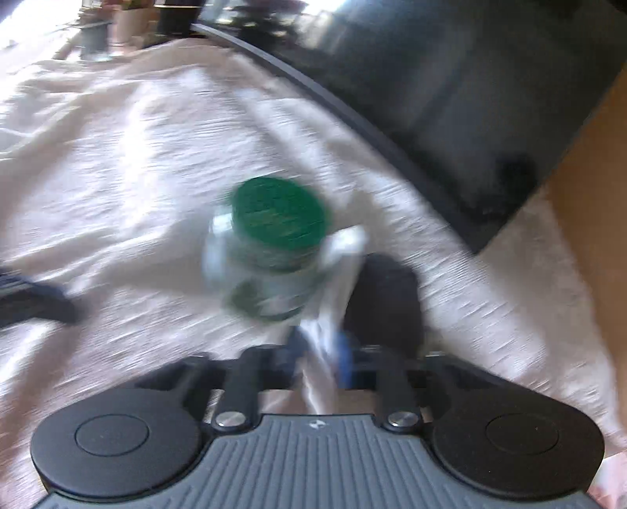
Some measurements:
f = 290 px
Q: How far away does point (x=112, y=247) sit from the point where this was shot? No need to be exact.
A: That's 185 millimeters.
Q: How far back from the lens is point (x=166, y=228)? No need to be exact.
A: Depth: 191 millimeters.
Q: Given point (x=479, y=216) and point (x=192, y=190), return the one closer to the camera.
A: Point (x=479, y=216) is nearer the lens.
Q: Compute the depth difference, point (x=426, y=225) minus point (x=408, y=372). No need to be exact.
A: Roughly 159 millimeters farther from the camera.
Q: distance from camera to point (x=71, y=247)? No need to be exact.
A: I'd estimate 175 millimeters.
